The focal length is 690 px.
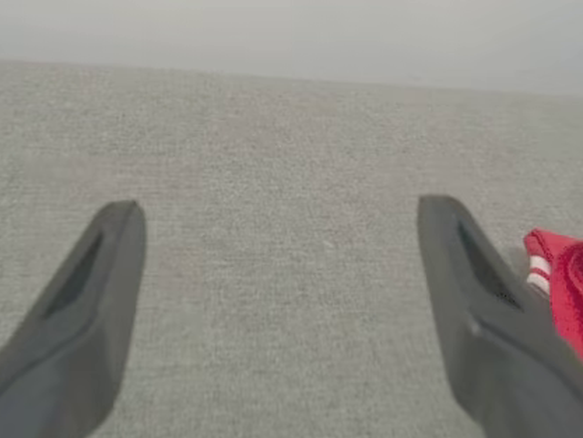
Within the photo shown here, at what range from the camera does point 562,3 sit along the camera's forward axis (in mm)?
649

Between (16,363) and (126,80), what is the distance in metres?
0.331

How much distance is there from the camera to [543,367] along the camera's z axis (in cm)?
7.5

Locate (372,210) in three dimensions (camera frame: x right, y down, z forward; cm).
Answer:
(3.5, -0.5, 30.6)

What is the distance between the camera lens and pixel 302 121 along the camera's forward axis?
364 mm

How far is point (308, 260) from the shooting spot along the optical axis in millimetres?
276

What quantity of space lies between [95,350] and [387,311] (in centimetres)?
19.0

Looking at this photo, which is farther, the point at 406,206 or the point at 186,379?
the point at 406,206

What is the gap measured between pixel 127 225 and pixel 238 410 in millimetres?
139

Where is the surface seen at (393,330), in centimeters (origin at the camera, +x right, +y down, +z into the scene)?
(3.6, 3.9, 25.5)

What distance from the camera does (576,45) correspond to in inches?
26.88

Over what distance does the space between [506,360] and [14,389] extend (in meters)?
0.052

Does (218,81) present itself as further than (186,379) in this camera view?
Yes

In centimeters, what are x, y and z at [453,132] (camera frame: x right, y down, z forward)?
(8.9, -4.8, 37.6)

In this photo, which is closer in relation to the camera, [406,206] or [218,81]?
[406,206]

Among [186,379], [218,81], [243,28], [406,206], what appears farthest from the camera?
[243,28]

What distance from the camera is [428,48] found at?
0.655 meters

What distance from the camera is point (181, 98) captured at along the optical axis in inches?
14.66

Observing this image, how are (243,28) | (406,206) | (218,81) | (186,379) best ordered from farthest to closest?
(243,28) → (218,81) → (406,206) → (186,379)

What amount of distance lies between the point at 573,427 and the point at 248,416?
0.162 meters

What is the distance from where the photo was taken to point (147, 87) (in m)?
0.381

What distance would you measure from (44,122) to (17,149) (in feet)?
0.095

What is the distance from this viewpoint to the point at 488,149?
36.5 cm
